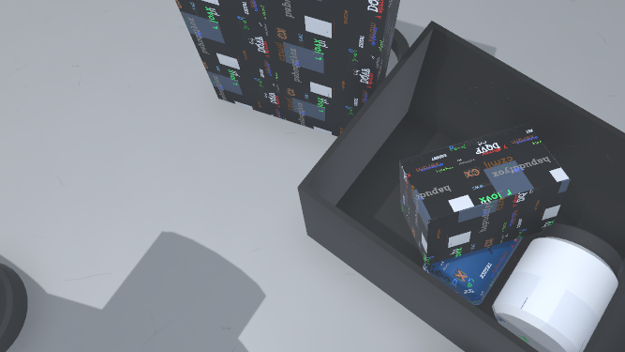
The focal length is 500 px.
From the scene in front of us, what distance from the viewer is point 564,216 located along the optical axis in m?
0.560

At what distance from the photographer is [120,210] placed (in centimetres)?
58.5

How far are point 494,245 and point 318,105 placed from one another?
0.764 ft

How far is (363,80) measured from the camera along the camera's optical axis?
466 mm

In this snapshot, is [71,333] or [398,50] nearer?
[71,333]

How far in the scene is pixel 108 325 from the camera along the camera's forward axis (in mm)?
541

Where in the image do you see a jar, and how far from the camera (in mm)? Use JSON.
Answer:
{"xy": [559, 291], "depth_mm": 399}

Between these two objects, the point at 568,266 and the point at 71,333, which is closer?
the point at 568,266

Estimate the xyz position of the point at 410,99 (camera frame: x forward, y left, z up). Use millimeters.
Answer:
(576, -114, 89)

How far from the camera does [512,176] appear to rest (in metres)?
0.421

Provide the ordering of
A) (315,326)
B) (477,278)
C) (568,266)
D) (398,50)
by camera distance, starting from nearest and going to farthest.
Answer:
(568,266) < (477,278) < (315,326) < (398,50)

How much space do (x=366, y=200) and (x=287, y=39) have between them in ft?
0.699

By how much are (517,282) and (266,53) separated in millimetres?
309

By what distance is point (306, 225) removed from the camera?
521 mm

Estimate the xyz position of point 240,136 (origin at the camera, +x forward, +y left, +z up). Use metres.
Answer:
(0.611, 0.088, 0.048)

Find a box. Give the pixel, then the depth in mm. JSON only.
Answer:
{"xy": [481, 192], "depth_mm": 416}

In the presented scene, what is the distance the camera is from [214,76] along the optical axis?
0.575 meters

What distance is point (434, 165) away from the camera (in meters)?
0.442

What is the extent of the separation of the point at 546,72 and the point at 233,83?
389 millimetres
